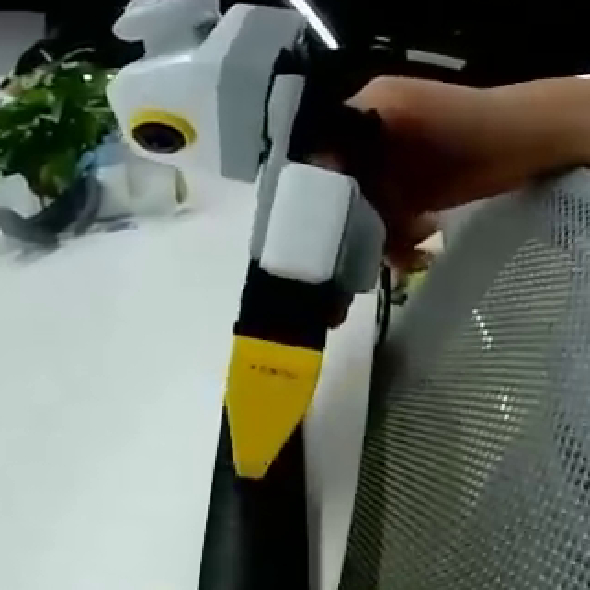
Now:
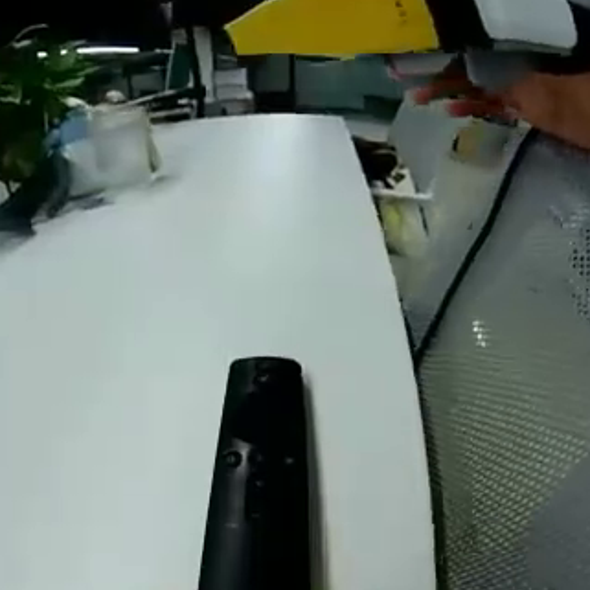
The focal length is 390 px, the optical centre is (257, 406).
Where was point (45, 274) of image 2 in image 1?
[56, 286]
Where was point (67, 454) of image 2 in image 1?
[27, 442]
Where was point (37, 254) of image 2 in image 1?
[62, 265]
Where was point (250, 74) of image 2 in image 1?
hidden
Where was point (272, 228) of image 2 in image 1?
hidden
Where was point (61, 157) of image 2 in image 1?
[94, 179]
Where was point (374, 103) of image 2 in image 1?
hidden
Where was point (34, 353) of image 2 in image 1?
[26, 353]
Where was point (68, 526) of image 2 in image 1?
[9, 503]
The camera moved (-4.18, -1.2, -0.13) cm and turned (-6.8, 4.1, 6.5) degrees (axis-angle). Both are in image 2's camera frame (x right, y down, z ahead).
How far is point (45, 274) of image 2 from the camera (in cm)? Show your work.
In image 1: (56, 286)
Lens distortion: too large to triangulate
Depth ≈ 32.7 cm
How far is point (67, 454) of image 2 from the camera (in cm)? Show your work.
In image 1: (27, 442)
Lens distortion: too large to triangulate
Depth ≈ 18.5 cm
